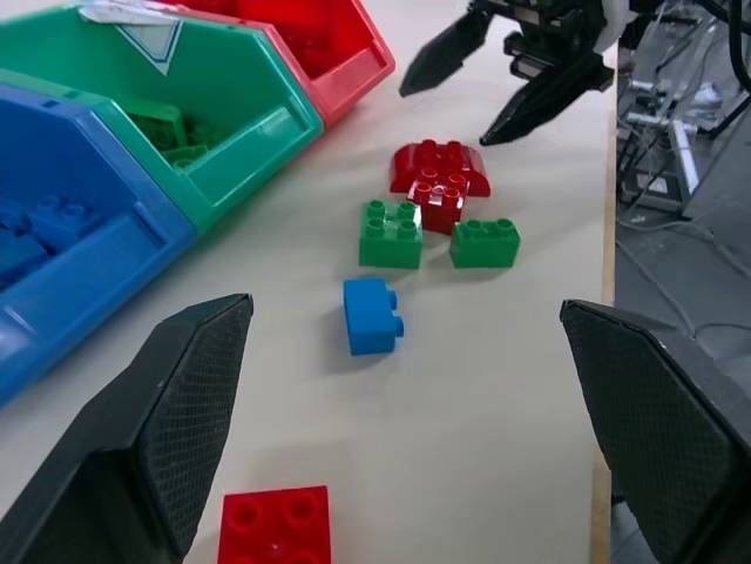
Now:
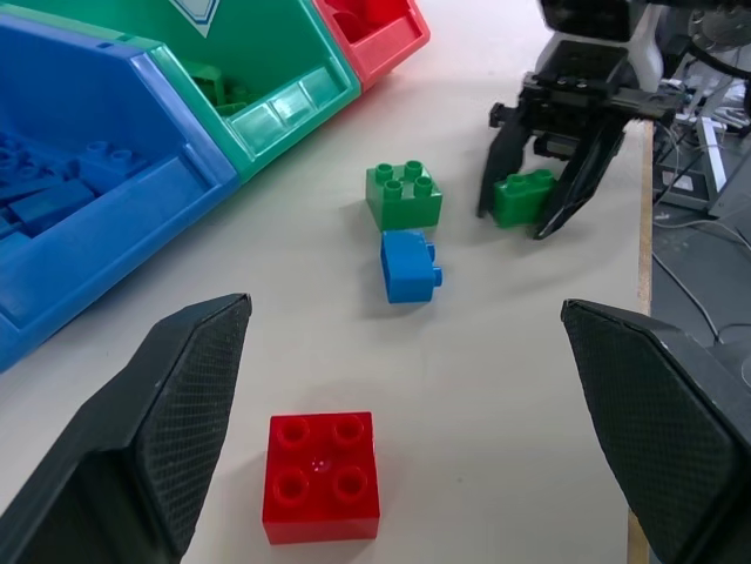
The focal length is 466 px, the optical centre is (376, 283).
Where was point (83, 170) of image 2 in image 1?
[36, 226]
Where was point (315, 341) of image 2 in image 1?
[275, 400]
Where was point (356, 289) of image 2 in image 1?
[317, 341]
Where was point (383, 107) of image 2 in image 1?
[348, 139]
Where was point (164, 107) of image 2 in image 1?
[114, 166]
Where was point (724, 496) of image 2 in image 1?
on the gripper
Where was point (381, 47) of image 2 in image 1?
[345, 81]
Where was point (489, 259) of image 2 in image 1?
[453, 302]
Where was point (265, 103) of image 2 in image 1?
[223, 150]
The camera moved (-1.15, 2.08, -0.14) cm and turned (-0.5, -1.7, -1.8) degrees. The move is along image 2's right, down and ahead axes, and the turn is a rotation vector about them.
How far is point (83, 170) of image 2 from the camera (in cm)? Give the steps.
Same point in image 1: (36, 226)
Lens distortion: small
With the camera's turn undone = (36, 226) rotated by (0.5, 1.7, 1.8) degrees = (58, 213)
Parallax in y = 213 − 170 = 43 px
Pixels from centre = 213 − 283 = -70 px
Depth = (focal length × move down − pixels from centre × move ahead) / parallax = (466 × 2.08 − (-70) × (-0.14)) / 43 = (969.28 − 9.8) / 43 = 959.48 / 43 = 22.3 cm
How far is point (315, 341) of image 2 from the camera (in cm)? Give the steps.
Same point in image 1: (275, 400)
Lens distortion: small
With the camera's turn undone = (275, 400) rotated by (0.5, 1.7, 1.8) degrees = (286, 392)
Parallax in y = 392 − 341 = 51 px
Pixels from centre = 392 − 283 = 109 px
Depth = (focal length × move down − pixels from centre × move ahead) / parallax = (466 × 2.08 − 109 × (-0.14)) / 51 = (969.28 − (-15.26)) / 51 = 984.54 / 51 = 19.3 cm
